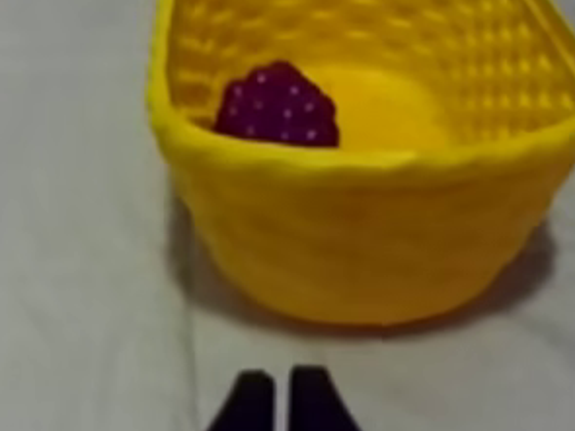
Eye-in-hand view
What is the depth value of point [383, 65] (cm)? Approx. 44.4 centimetres
Is it more than 17 centimetres from the camera to point [490, 268]? Yes
Work out how far point [570, 90] is from the camera's viewpoint. (Unit: cm) Approx. 29.8 centimetres
Which is nearer to us in this shot, point [482, 121] or the yellow basket at [384, 223]? The yellow basket at [384, 223]
Find the distance between point [293, 256] and the camera. (Unit: cm) Approx. 27.8 centimetres
Judge whether point [234, 309] lies more than 20 centimetres away from the camera. Yes
